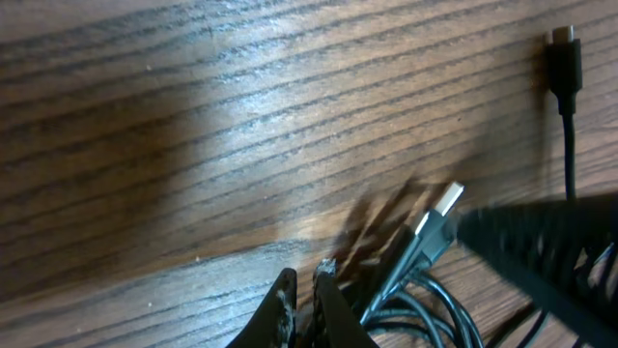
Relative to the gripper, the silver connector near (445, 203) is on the right.
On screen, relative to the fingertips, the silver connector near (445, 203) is higher.
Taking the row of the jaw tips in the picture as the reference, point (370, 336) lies below it.
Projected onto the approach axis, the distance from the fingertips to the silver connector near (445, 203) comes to 4.2 centimetres.
